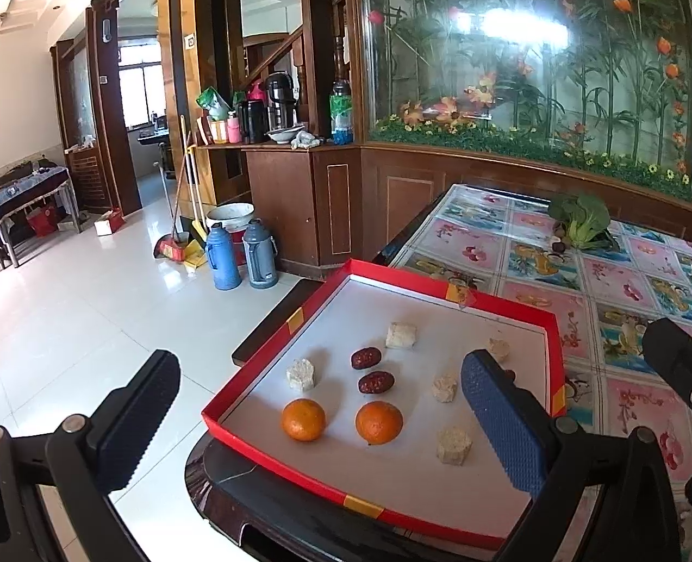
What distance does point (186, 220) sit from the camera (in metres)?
2.078

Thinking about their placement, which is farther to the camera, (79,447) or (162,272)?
(162,272)

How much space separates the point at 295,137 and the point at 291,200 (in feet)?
1.015

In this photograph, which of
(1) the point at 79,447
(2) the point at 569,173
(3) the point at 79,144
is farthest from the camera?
(3) the point at 79,144

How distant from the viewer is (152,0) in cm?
257.3

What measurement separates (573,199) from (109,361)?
1.724 metres

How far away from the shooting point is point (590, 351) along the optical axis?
0.972 feet

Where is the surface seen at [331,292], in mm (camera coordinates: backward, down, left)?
(-368, 12, 15)

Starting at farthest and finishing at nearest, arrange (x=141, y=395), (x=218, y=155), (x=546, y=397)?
1. (x=218, y=155)
2. (x=546, y=397)
3. (x=141, y=395)

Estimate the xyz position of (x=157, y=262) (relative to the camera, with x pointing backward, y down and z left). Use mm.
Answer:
(-1982, -111, 1252)

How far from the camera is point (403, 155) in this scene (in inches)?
54.69

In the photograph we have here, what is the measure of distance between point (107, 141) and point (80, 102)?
42.45 inches

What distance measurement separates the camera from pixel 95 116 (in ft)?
7.615

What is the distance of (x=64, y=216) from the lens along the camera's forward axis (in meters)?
2.671

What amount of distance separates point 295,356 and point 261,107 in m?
1.575

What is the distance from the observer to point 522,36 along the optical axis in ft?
3.137

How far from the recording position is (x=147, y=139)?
3.231m

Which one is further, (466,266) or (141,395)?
(466,266)

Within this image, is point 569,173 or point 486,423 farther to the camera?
point 569,173

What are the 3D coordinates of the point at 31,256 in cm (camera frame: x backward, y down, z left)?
(-207.3, -16.7, 291.7)

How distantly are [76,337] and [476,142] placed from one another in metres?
2.161

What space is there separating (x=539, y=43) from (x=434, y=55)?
482mm

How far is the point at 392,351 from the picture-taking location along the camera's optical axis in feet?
1.002
